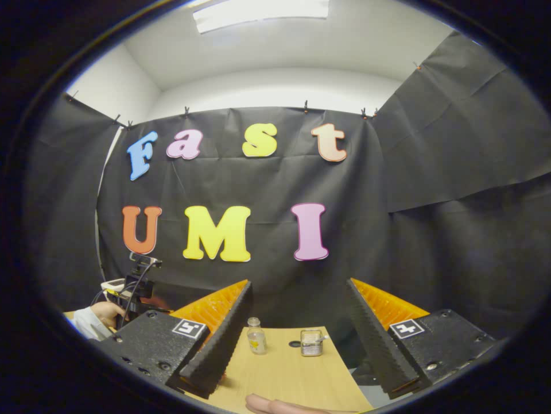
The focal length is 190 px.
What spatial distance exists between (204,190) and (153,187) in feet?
1.117

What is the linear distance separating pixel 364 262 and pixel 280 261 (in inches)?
16.20

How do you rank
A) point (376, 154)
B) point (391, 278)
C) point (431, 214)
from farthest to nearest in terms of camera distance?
point (376, 154)
point (391, 278)
point (431, 214)

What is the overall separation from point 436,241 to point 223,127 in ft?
4.122

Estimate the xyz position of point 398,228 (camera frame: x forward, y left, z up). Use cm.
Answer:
(73.6, -58.4, -11.6)

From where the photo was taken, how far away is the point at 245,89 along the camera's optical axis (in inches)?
47.91

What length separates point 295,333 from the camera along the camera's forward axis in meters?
0.626

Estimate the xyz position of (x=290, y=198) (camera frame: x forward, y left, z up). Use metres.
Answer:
(0.890, -0.070, 0.046)

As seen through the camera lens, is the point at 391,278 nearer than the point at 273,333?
No

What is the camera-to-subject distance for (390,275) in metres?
0.752

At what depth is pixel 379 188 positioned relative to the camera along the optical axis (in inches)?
33.80

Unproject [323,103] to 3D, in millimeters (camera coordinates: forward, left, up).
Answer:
(1091, -315, 835)

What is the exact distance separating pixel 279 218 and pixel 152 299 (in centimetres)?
85.0

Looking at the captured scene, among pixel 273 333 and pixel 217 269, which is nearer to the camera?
pixel 273 333

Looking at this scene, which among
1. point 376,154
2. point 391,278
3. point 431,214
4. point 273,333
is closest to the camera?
point 431,214

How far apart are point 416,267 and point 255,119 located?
122.5cm

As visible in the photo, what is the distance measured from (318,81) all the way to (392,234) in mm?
1532

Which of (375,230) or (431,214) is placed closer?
(431,214)

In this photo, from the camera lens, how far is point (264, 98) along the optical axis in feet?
3.820

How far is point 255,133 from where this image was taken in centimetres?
97.3

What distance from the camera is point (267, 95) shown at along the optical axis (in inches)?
46.28

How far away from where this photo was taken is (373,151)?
2.984 feet

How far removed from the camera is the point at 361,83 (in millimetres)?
1233
